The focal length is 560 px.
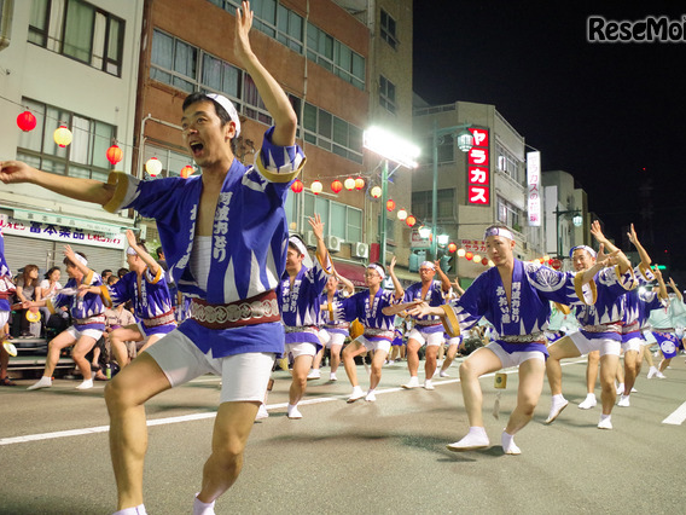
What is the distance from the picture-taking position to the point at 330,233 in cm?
2390

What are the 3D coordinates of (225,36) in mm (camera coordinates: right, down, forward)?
(-4214, -7888, 19978)

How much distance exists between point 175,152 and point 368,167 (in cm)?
1105

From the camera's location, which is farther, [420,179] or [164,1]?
[420,179]

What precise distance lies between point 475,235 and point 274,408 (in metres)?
29.6

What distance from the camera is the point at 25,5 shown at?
14728mm

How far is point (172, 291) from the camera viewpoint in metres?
11.2

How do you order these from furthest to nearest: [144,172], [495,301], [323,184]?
[323,184], [144,172], [495,301]

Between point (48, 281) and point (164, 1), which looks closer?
point (48, 281)

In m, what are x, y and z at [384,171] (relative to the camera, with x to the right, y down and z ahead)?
(1.58, -3.27, 21.21)

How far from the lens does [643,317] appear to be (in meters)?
9.98

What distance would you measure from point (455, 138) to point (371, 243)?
13.3 m

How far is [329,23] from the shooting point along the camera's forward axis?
24.9 m

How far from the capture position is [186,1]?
18605mm

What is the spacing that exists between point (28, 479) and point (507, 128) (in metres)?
39.8

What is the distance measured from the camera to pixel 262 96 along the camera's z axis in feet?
8.30

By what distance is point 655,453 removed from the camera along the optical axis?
537cm

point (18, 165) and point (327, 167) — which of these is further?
point (327, 167)

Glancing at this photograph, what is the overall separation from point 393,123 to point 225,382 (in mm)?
27806

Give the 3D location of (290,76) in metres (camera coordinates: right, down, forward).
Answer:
(-2.13, -7.31, 22.63)

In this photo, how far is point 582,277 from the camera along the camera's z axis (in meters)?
5.39

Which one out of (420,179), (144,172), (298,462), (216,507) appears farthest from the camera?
(420,179)

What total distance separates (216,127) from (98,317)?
719cm
